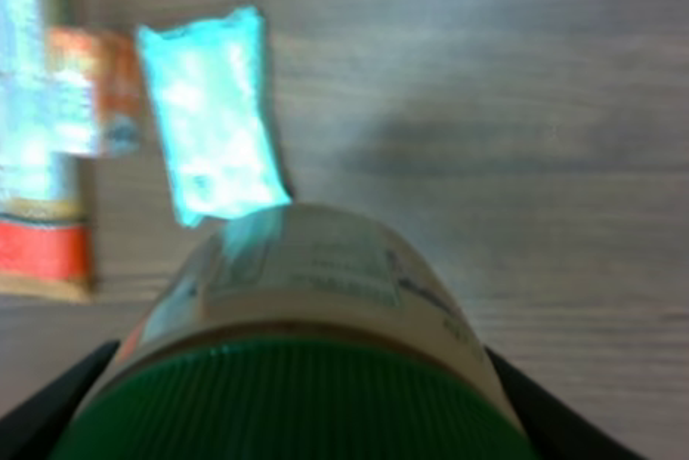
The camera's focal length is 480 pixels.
Query: how far to strafe and how far to raise or lower to aim at the green-lidded jar @ x=302, y=354
(in cm)
Result: right by 0.1 and up by 2.6
